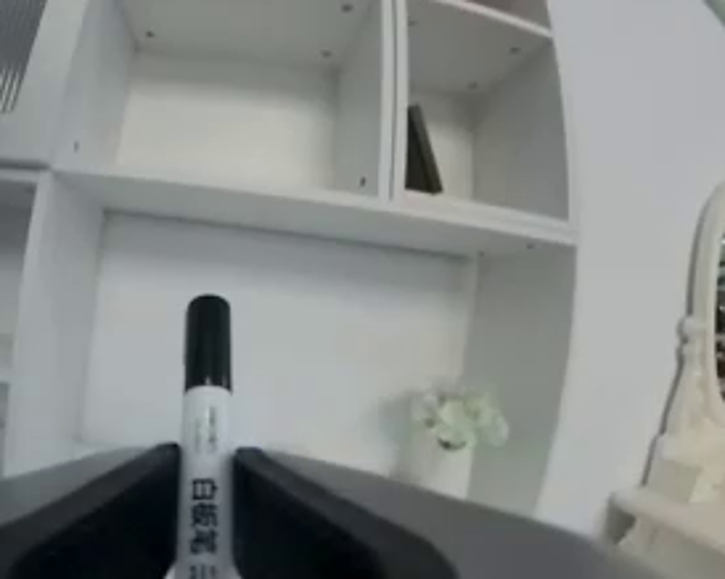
> Point (448,19) is how far from the camera?
around 54.1 centimeters
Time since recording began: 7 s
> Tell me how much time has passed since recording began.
7 seconds have passed since recording began.
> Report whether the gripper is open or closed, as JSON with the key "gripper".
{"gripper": "closed"}
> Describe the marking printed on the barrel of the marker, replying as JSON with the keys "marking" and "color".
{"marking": "Chinese characters", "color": "black"}
> Give me the range from the camera to point (509,413).
around 65.0 centimeters
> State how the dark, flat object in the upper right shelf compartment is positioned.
It is standing at a tilt, leaning to one side.
> What's the z-distance of the white marker located at (202,564) from the camera?
around 9.1 centimeters
